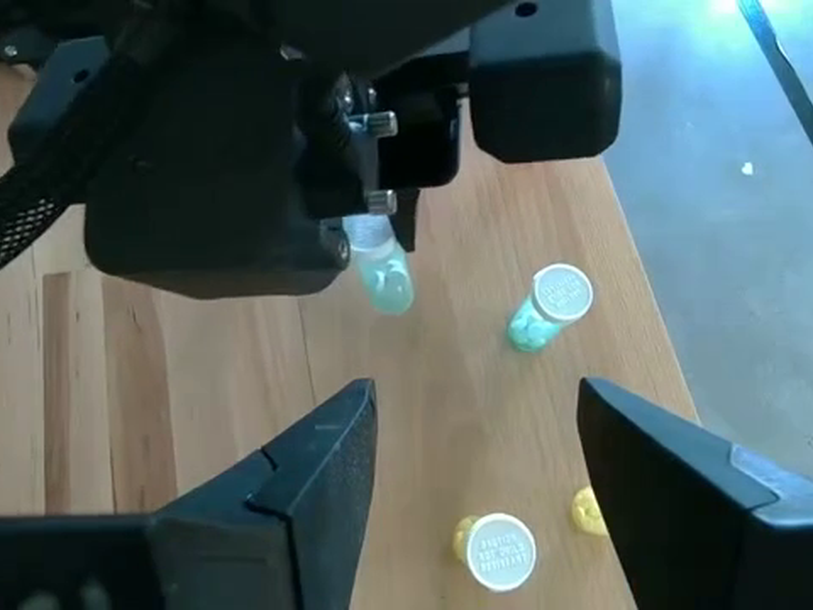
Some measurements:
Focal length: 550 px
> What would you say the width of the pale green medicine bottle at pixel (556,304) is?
2.1 cm
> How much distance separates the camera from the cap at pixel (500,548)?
20.3 cm
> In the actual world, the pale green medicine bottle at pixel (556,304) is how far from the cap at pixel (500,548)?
10.2 cm
